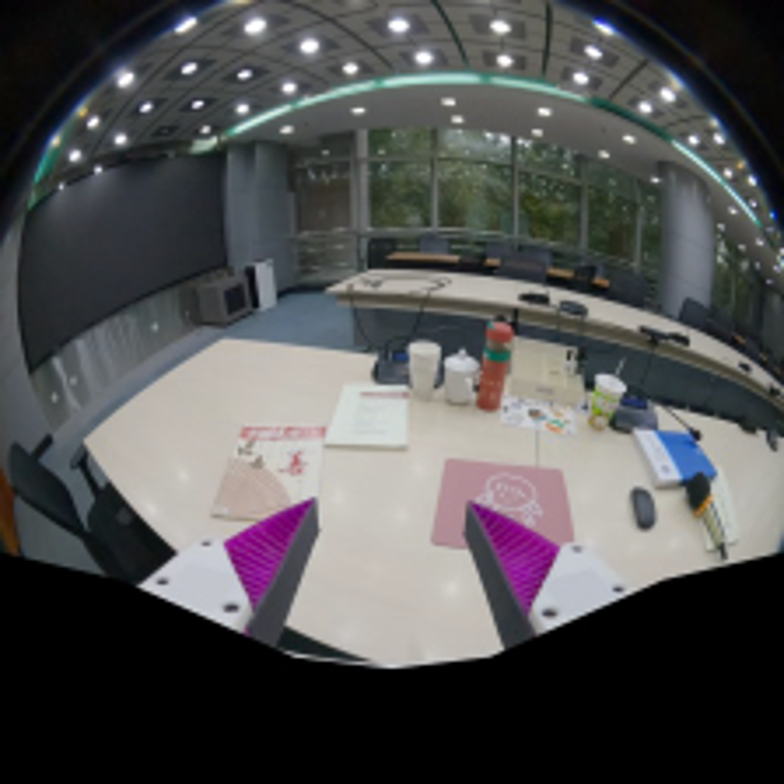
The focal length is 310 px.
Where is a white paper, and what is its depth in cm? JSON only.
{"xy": [369, 421], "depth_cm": 72.1}
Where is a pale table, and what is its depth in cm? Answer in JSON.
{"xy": [211, 414], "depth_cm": 76.6}
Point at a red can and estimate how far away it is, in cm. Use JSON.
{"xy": [495, 379], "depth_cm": 72.5}
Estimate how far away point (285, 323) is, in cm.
360.5
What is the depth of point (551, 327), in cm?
164.8
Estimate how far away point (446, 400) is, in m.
0.82
